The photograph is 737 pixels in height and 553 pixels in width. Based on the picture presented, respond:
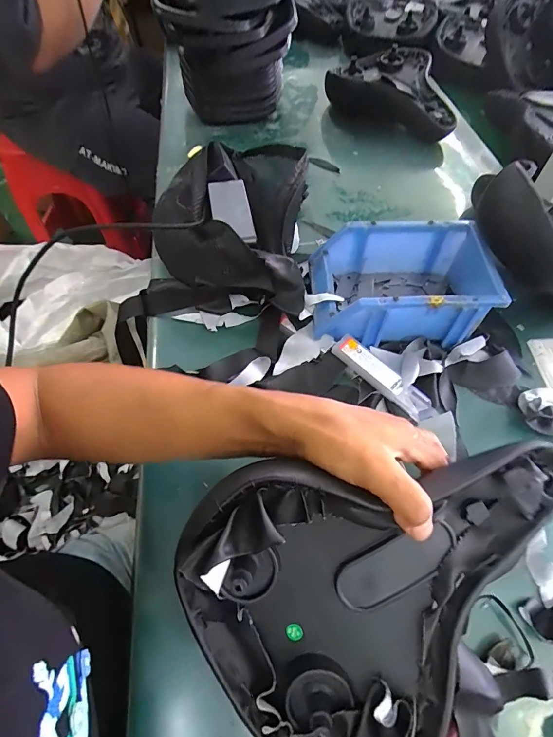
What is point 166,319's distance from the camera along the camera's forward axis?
0.45 meters

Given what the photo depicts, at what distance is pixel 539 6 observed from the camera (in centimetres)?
70.1

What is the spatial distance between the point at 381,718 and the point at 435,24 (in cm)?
116.5

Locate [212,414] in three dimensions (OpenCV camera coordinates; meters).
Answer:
(-0.043, 0.031, 0.255)

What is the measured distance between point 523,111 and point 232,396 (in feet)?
2.25

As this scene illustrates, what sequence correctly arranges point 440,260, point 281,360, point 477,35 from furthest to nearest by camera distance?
point 477,35, point 440,260, point 281,360

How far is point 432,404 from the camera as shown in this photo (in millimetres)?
376

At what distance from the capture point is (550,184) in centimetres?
47.0

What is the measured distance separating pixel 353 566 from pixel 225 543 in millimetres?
81

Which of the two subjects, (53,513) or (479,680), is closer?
(479,680)

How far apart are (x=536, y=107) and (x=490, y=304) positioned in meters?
0.54

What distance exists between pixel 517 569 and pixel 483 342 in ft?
0.71

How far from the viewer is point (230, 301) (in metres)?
0.44

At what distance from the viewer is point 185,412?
25.8 cm

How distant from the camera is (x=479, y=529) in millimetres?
237

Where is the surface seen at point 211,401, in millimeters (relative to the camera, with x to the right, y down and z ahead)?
(-43, 22, 254)

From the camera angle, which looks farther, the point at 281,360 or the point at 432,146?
the point at 432,146

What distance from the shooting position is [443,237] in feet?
1.41

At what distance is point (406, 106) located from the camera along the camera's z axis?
0.66m

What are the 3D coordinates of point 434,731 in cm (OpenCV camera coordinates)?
(8.6, 19.8, 20.7)

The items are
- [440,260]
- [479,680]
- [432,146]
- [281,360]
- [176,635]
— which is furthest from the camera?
[432,146]

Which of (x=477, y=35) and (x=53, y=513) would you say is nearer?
(x=53, y=513)

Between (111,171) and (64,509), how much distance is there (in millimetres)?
961
